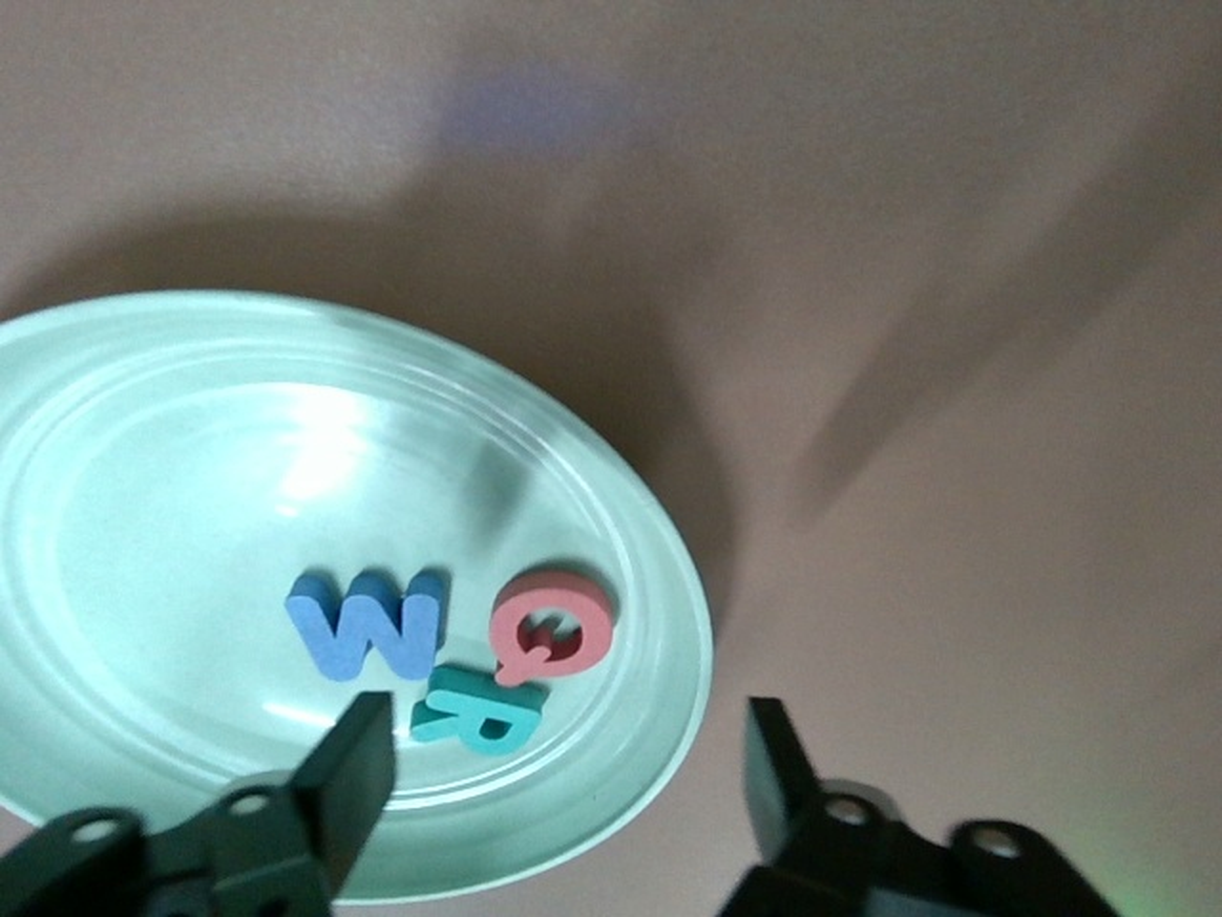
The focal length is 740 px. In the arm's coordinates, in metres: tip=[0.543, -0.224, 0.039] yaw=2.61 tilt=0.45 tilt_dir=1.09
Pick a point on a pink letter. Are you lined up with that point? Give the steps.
Pink letter: at (527, 650)
Going straight down, the gripper lands at: (573, 633)
Offset right in the picture ≈ -0.013 m
Offset up in the picture ≈ -0.006 m
Picture right, in the arm's axes = (cos(yaw), sin(yaw)) = (cos(2.61), sin(2.61)) = (-0.862, 0.507)
Picture up, in the arm's axes = (-sin(yaw), cos(yaw)) = (-0.507, -0.862)
Move = offset right * picture right + offset up * picture up = -0.013 * (-0.862, 0.507) + (-0.006) * (-0.507, -0.862) = (0.014, -0.001) m
New position = tip + move = (0.543, -0.224) + (0.014, -0.001) = (0.557, -0.225) m
Length of the move = sqrt(0.014^2 + (-0.001)^2) = 0.014 m
Lined up (within 0.02 m)? 0.014 < 0.02, so yes
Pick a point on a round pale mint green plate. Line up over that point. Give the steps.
Round pale mint green plate: at (205, 447)
Going straight down, the gripper lands at: (573, 633)
Offset right in the picture ≈ -0.083 m
Offset up in the picture ≈ 0.056 m
Picture right, in the arm's axes = (cos(yaw), sin(yaw)) = (cos(2.61), sin(2.61)) = (-0.862, 0.507)
Picture up, in the arm's axes = (-sin(yaw), cos(yaw)) = (-0.507, -0.862)
Move = offset right * picture right + offset up * picture up = -0.083 * (-0.862, 0.507) + 0.056 * (-0.507, -0.862) = (0.043, -0.090) m
New position = tip + move = (0.543, -0.224) + (0.043, -0.090) = (0.586, -0.314) m
Length of the move = sqrt(0.043^2 + (-0.090)^2) = 0.100 m
Already lined up (within 0.02 m)? 0.100 >= 0.02, so no
